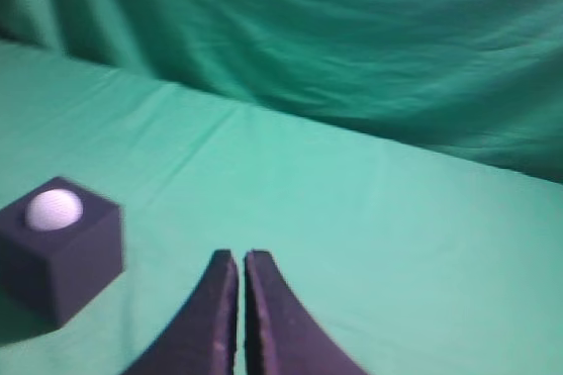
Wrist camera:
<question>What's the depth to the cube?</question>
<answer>About 38.9 cm.</answer>
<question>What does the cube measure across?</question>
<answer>My estimate is 11.7 cm.</answer>
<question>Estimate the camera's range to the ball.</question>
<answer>About 41.3 cm from the camera.</answer>
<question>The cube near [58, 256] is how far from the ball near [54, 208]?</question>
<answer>roughly 4.4 cm</answer>
